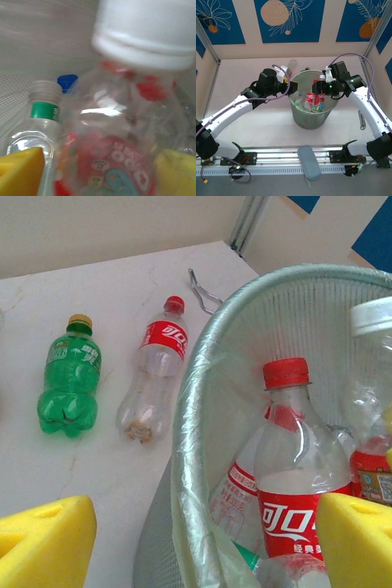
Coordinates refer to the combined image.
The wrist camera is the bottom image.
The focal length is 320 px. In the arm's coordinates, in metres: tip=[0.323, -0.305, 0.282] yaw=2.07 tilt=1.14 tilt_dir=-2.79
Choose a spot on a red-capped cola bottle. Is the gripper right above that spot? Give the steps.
Red-capped cola bottle: at (294, 470)
Where the gripper would land: (205, 511)
Gap right in the picture ≈ 0.082 m
Gap up in the picture ≈ 0.054 m
Picture right, in the arm's axes = (cos(yaw), sin(yaw)) = (cos(2.07), sin(2.07)) = (-0.479, 0.878)
Picture up, in the arm's axes = (-sin(yaw), cos(yaw)) = (-0.878, -0.479)
Move = gap right · picture right + gap up · picture up = 0.082 · (-0.479, 0.878) + 0.054 · (-0.878, -0.479) = (-0.087, 0.046) m
New position = tip + move = (0.323, -0.305) + (-0.087, 0.046) = (0.236, -0.259) m
Length of the move = √((-0.087)² + 0.046²) = 0.098 m
Lined up (within 0.02 m)? 0.098 ≥ 0.02, so no
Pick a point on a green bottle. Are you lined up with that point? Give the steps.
Green bottle: at (69, 384)
Where the gripper would land: (205, 511)
Gap right in the picture ≈ -0.085 m
Gap up in the picture ≈ 0.187 m
Picture right, in the arm's axes = (cos(yaw), sin(yaw)) = (cos(2.07), sin(2.07)) = (-0.479, 0.878)
Picture up, in the arm's axes = (-sin(yaw), cos(yaw)) = (-0.878, -0.479)
Move = gap right · picture right + gap up · picture up = -0.085 · (-0.479, 0.878) + 0.187 · (-0.878, -0.479) = (-0.123, -0.164) m
New position = tip + move = (0.323, -0.305) + (-0.123, -0.164) = (0.200, -0.469) m
Length of the move = √((-0.123)² + (-0.164)²) = 0.205 m
Lined up (within 0.02 m)? 0.205 ≥ 0.02, so no
